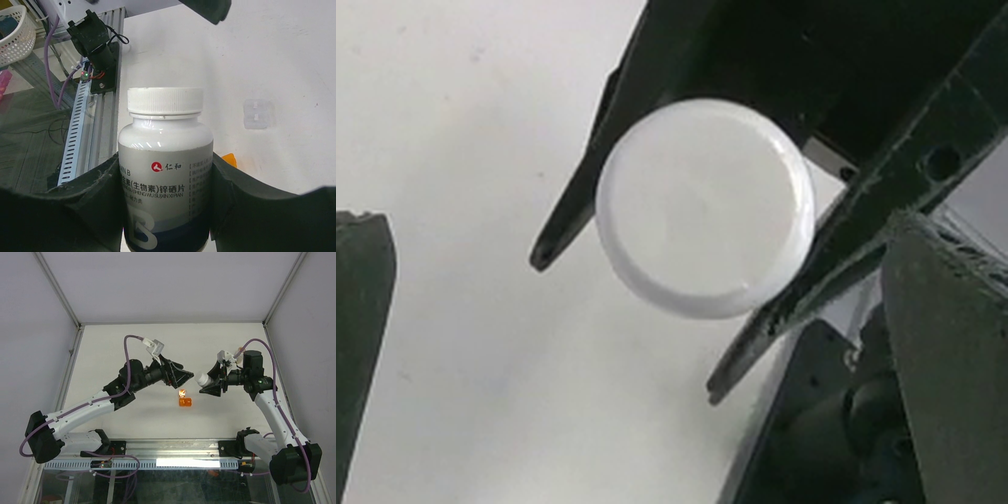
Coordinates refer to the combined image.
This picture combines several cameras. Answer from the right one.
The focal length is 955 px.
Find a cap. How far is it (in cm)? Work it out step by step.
Position in the image: (703, 209)
Edges: (609, 160), (802, 257)
Apparent size = √((802 - 609)² + (257 - 160)²) = 216 px
Physical size ≈ 4.4 cm
Depth = focal length × physical size / apparent size = 955 × 4.4 / 216 = 19.5 cm
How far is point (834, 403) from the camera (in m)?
0.496
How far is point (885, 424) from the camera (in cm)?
44.5
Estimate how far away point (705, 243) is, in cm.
19.3
